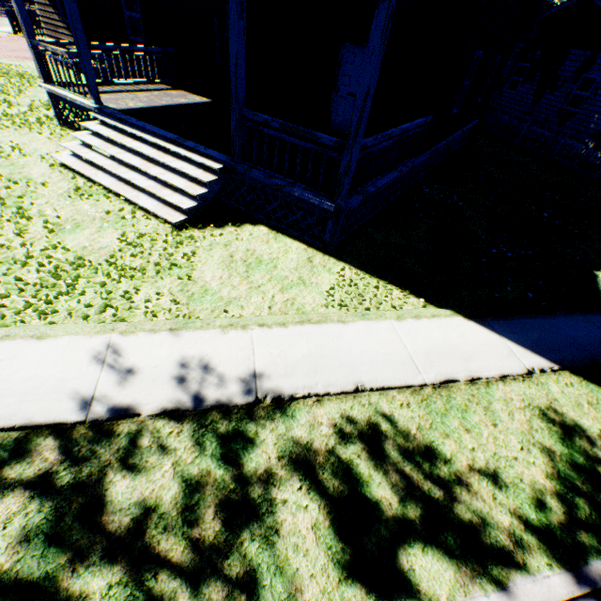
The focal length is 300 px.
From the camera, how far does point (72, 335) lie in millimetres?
3816

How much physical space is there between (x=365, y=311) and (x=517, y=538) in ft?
10.4

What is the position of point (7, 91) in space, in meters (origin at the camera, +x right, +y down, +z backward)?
(-10.96, -7.80, -11.22)

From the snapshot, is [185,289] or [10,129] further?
[10,129]

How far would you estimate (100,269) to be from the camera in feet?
16.2

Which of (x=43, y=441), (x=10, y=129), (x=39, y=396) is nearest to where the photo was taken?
(x=43, y=441)

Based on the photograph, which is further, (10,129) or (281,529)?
(10,129)

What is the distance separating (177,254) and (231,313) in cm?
180

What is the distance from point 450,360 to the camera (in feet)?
14.4

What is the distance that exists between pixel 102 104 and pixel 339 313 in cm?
868

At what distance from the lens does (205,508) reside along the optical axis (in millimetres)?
2688

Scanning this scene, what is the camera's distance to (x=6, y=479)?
264 cm

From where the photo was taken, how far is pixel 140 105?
349 inches

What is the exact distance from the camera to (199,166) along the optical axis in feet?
21.9

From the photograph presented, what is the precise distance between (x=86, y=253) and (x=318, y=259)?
414 cm

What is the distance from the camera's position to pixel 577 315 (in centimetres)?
565

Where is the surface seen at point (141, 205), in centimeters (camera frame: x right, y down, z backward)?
(-333, -199, -629)

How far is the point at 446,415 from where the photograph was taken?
371cm

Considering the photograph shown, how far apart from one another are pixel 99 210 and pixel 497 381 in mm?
7805

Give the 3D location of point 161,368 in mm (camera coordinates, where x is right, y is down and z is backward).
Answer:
(-1684, 828, -3654)

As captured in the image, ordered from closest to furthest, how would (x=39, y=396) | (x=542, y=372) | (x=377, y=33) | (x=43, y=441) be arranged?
(x=43, y=441)
(x=39, y=396)
(x=377, y=33)
(x=542, y=372)

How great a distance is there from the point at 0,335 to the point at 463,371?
19.8 ft

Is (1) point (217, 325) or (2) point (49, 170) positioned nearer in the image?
(1) point (217, 325)
